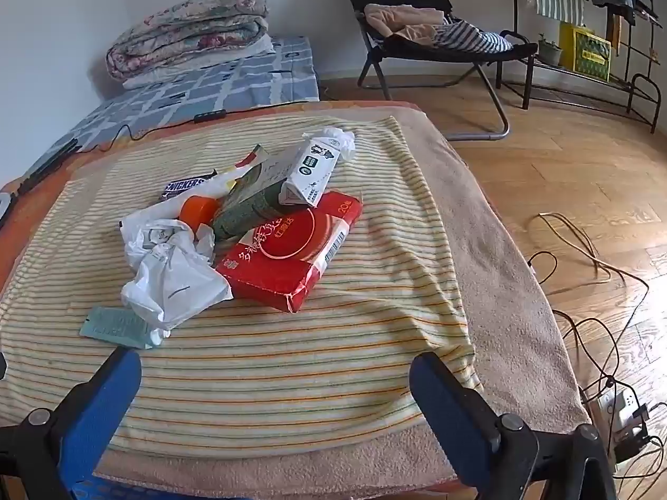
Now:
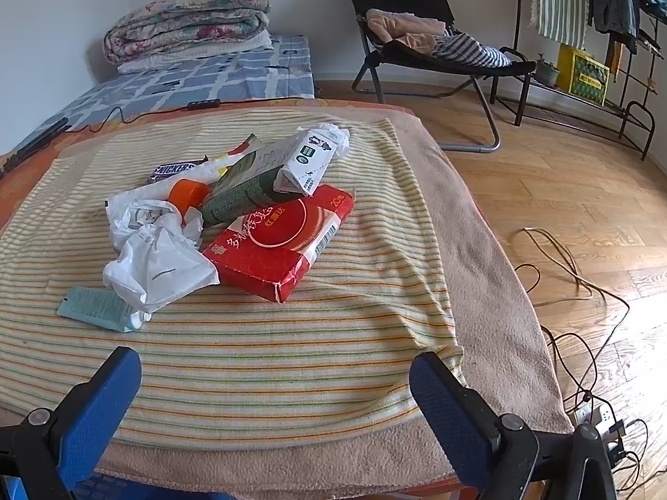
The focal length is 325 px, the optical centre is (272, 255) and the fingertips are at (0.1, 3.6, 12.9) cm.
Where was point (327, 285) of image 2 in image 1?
[339, 291]
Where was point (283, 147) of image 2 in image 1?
[286, 158]
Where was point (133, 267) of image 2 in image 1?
[149, 286]
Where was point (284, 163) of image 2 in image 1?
[287, 176]
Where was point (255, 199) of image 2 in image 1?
[262, 213]
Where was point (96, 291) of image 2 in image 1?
[117, 311]
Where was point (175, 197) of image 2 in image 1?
[186, 214]
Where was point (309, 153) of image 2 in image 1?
[312, 163]
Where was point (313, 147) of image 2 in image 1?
[316, 157]
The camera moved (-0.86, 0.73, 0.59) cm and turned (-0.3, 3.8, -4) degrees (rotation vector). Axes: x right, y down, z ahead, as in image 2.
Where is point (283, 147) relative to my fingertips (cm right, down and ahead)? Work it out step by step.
Match in image 1: (286, 158)
Lens distortion: too large to triangulate
Depth ≈ 26.3 cm
Right of the camera ≈ 0.9 cm
Down from the camera ≈ -9.1 cm
Offset = (right, down, depth) − fingertips = (0.9, -9.1, 26.3) − (0.1, 3.6, 12.9) = (0.8, -12.7, 13.4) cm
Between the fingers? no
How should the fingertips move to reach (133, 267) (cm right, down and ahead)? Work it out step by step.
Match in image 1: (149, 286)
Lens distortion: too large to triangulate
Depth ≈ 24.0 cm
Right of the camera ≈ -11.0 cm
Down from the camera ≈ 0.9 cm
Offset = (right, down, depth) − fingertips = (-11.0, 0.9, 24.0) − (0.1, 3.6, 12.9) = (-11.1, -2.7, 11.1) cm
Between the fingers? no
